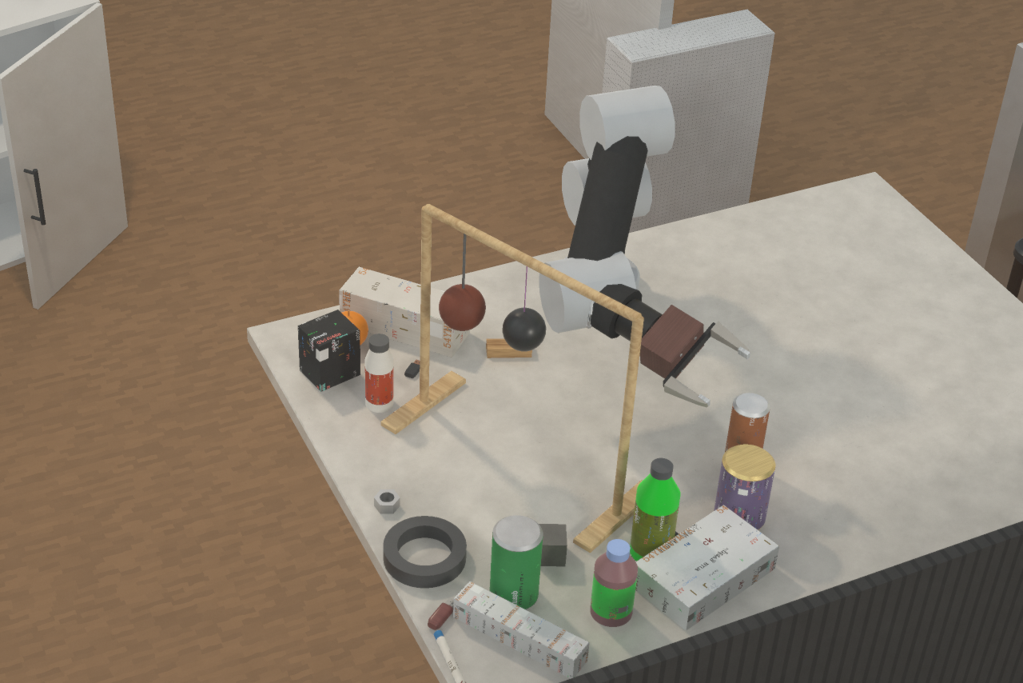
Query: Which one is closer up, the box seen at (397, 310) or the can seen at (516, 560)?
Result: the can
Query: Grasp planning: width of the ball seen at (523, 329)?
Result: about 0.2 feet
Query: dist the can seen at (516, 560) to the nut seen at (387, 505)?
Result: about 0.9 feet
Query: 0.11 feet of clearance, enough for the can seen at (516, 560)? (Y/N)
Result: N
Query: What's the physical length of the can seen at (516, 560)?
Result: about 0.4 feet
Query: How far from the camera would you say the ball seen at (523, 329) is?
Result: about 7.8 feet
Query: What's the range from the camera to the nut seen at (387, 505)?
Result: about 8.0 feet
